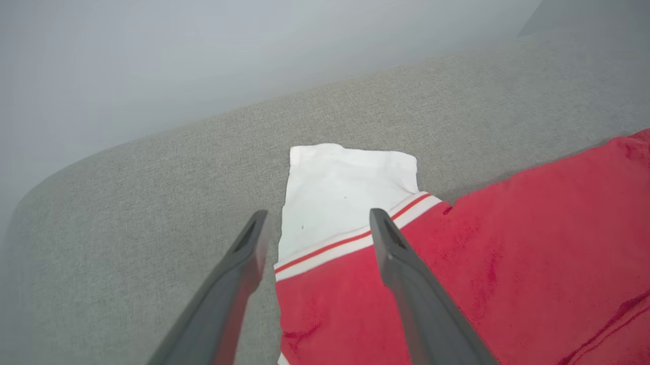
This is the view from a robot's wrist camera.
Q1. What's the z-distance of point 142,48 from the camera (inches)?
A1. 11.3

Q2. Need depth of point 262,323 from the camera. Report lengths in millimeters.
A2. 206

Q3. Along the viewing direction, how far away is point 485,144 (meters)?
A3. 0.263

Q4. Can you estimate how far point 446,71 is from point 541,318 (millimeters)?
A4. 284

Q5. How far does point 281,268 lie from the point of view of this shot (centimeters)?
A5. 22.2

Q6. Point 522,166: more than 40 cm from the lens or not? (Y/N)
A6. N

